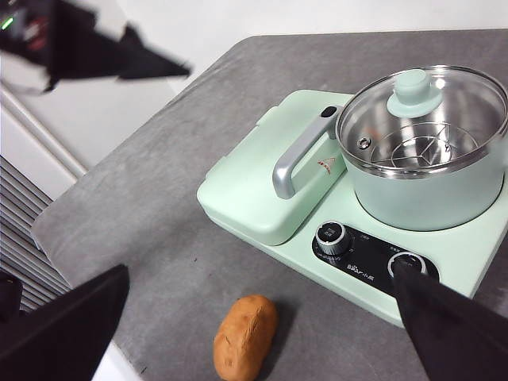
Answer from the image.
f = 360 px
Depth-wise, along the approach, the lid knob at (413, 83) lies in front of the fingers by 9.1 inches.
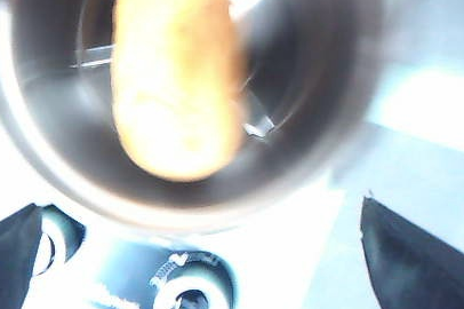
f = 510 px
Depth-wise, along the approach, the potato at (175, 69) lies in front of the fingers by 2.9 inches.
